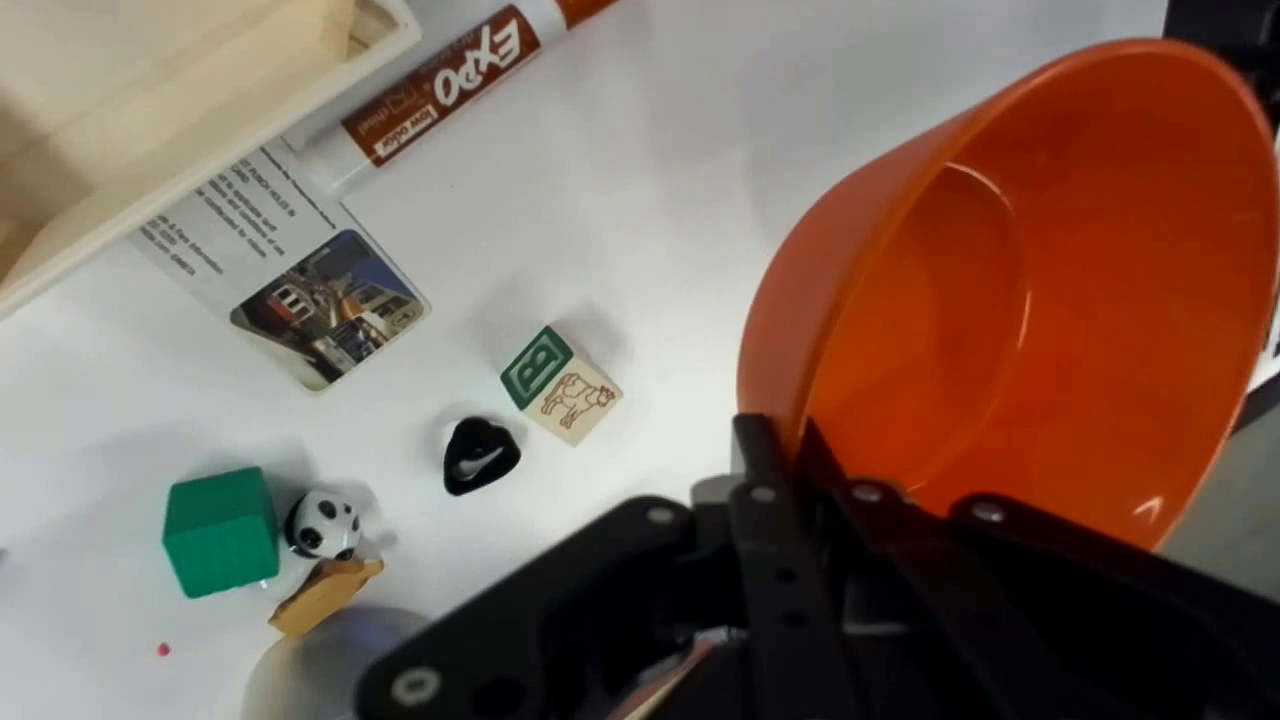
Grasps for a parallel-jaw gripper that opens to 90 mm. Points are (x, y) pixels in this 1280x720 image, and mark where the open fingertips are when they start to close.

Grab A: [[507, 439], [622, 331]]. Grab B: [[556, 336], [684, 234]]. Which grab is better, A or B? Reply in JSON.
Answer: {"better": "A", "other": "finger_hits_object"}

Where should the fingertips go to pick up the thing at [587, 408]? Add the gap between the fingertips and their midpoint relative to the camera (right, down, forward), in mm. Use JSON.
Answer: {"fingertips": [[515, 426], [602, 332]], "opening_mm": 52, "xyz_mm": [-35, 6, 297]}

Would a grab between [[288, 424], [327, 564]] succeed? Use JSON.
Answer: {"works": false, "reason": "slips"}

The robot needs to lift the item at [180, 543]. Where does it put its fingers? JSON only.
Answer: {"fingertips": [[148, 448], [289, 579]]}

